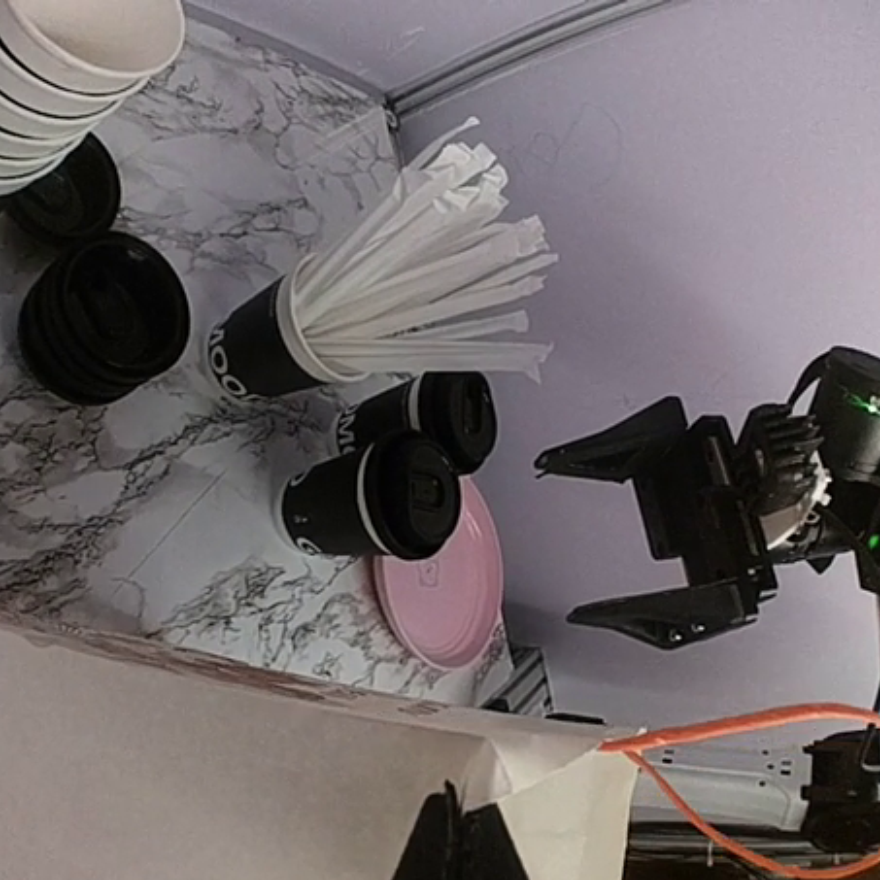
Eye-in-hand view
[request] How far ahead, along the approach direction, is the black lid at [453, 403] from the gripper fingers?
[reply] 40cm
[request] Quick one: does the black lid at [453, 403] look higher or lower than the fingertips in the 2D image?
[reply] Higher
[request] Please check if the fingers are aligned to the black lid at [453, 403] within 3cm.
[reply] No
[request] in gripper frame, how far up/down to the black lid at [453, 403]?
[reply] Down: 6cm
